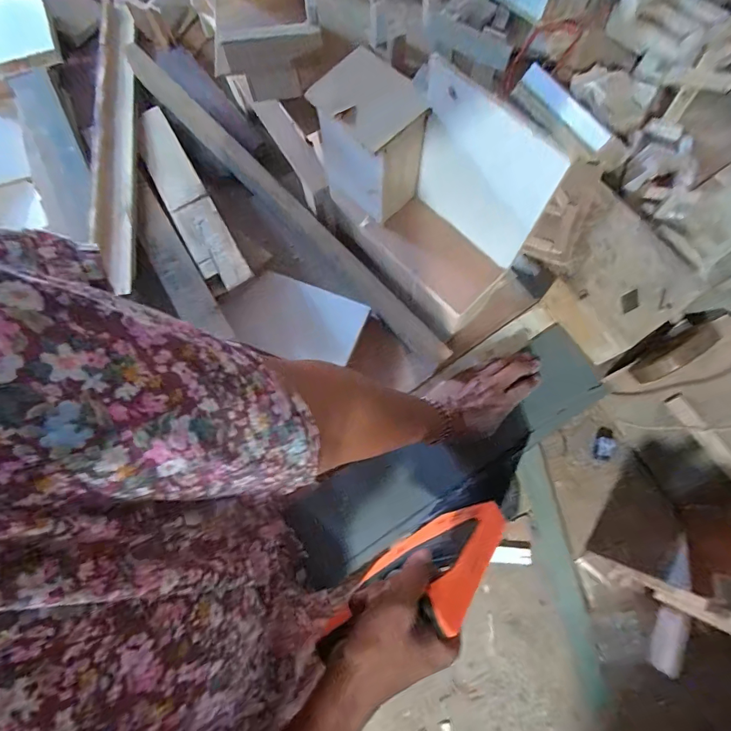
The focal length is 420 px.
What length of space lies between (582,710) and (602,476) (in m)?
0.575

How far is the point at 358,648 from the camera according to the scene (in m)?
0.264

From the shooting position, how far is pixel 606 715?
1.021m

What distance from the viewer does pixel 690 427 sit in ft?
3.559

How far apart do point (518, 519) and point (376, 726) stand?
2.054 ft

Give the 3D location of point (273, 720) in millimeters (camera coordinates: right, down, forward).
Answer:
(-62, 239, 282)

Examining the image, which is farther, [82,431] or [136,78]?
[136,78]

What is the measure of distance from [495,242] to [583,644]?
3.718 ft

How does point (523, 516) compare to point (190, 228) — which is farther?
point (523, 516)

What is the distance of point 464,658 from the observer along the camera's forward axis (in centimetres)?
108.5

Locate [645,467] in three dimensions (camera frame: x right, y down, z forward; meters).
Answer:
(0.800, 0.291, 1.198)

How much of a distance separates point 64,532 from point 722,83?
0.735 meters

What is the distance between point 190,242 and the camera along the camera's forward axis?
0.481 meters

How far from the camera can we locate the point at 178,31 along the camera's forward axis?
64.5 cm

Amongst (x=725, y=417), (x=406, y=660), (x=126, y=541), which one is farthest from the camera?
(x=725, y=417)

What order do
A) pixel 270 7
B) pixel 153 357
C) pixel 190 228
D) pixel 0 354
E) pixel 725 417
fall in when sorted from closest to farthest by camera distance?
pixel 0 354
pixel 153 357
pixel 270 7
pixel 190 228
pixel 725 417

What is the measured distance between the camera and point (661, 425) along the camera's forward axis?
3.674 ft

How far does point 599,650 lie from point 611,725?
16.7cm

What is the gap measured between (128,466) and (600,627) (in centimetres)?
129.3

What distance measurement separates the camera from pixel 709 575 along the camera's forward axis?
109.1 cm

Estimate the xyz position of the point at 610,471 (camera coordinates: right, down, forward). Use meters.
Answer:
(0.707, 0.306, 1.208)

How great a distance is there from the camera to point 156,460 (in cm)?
14.8

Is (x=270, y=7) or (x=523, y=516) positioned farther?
(x=523, y=516)
